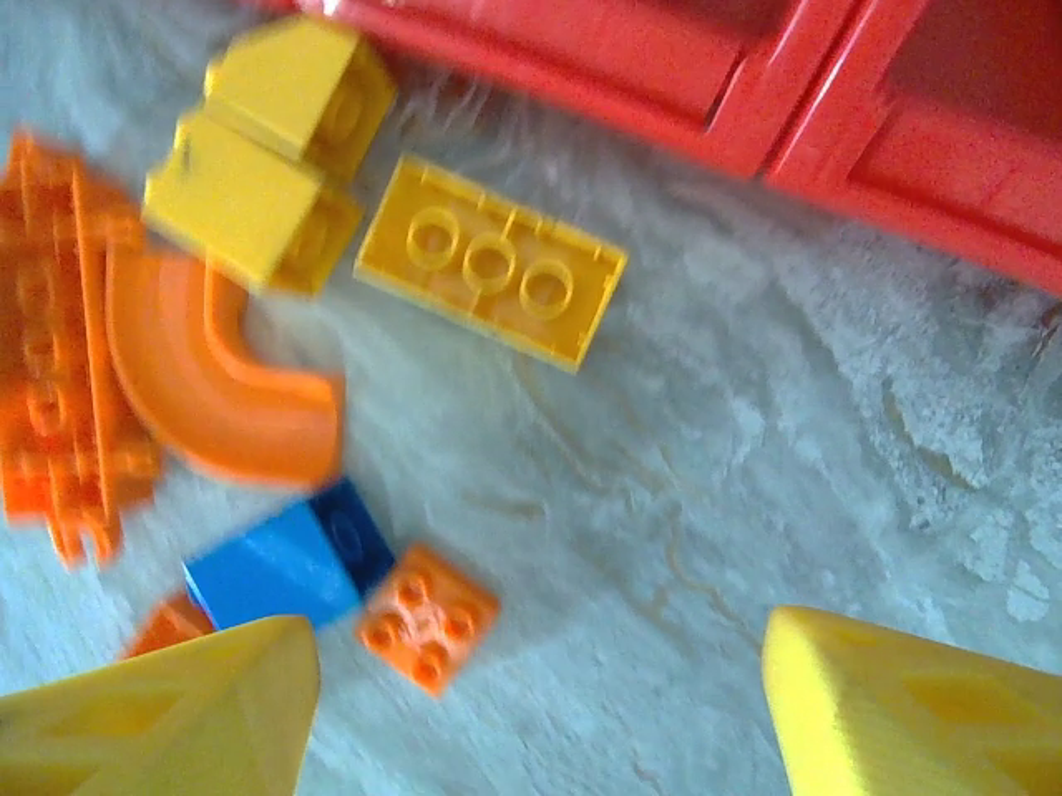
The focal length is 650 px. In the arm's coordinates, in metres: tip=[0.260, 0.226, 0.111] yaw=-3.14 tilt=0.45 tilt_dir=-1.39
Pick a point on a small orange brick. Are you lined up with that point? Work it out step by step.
Small orange brick: pixel (428, 614)
Going straight down, the gripper lands at: (566, 519)
Gap right in the picture ≈ -0.040 m
Gap up in the picture ≈ -0.025 m
Picture right, in the arm's axes = (cos(yaw), sin(yaw)) = (cos(-3.14), sin(-3.14)) = (-1.000, -0.002)
Picture up, in the arm's axes = (-sin(yaw), cos(yaw)) = (0.002, -1.000)
Move = gap right × picture right + gap up × picture up = -0.040 × (-1.000, -0.002) + (-0.025) × (0.002, -1.000) = (0.040, 0.025) m
New position = tip + move = (0.260, 0.226) + (0.040, 0.025) = (0.300, 0.251) m
Distance to move = √(0.040² + 0.025²) = 0.047 m
Lined up (within 0.02 m)? 0.047 ≥ 0.02, so no
